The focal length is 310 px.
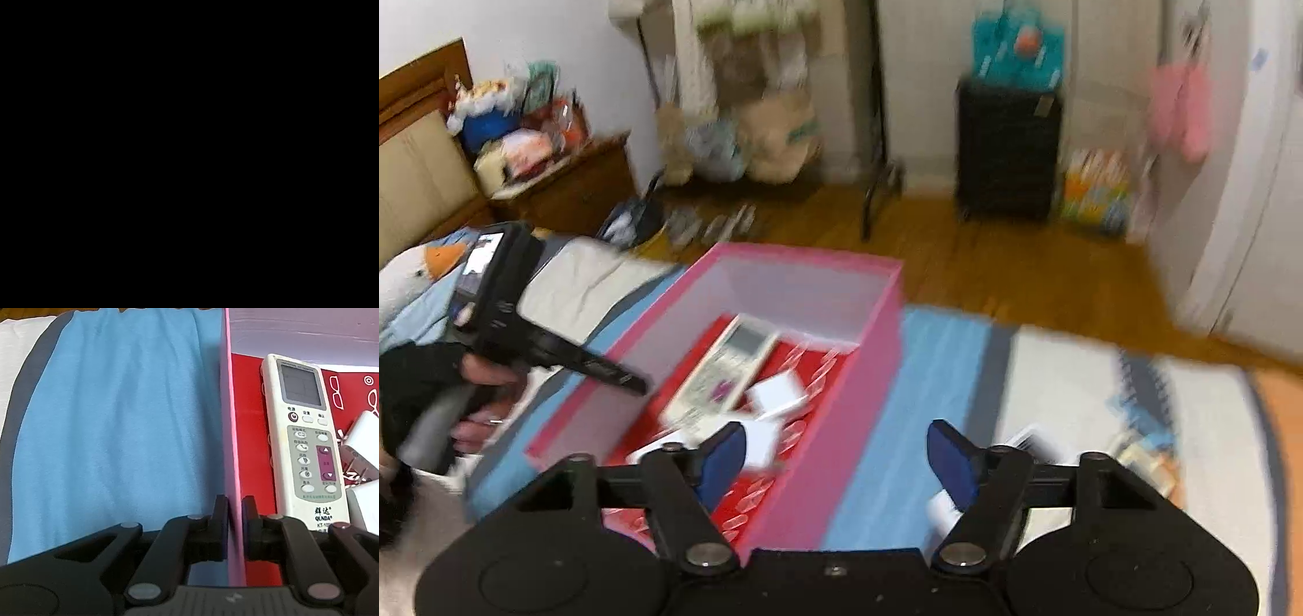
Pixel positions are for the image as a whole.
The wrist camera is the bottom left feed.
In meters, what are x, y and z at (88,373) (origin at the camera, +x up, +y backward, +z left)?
(0.086, -0.288, 0.104)

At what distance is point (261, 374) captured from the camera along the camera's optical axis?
0.798 feet

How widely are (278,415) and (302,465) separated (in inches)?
1.57

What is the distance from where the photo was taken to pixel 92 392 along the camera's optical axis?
10.97 inches

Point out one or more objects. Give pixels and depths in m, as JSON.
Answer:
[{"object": "white rectangular plastic remote control", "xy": [304, 441], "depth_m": 0.207}]

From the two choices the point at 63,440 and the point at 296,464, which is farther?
the point at 63,440

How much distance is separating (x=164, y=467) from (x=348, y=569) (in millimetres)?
189

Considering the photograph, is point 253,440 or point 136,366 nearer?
point 253,440

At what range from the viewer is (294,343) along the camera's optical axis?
0.252 m

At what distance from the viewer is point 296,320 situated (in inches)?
9.03

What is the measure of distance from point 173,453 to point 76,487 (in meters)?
0.087

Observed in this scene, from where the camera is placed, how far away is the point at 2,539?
0.750ft

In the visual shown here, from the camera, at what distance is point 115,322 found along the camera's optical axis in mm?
322

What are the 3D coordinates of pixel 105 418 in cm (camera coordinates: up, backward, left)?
(3.8, -26.6, 7.6)

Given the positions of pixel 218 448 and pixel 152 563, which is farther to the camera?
pixel 218 448

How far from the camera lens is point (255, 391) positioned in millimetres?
240

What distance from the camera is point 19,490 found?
0.243 meters

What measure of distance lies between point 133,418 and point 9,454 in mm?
129
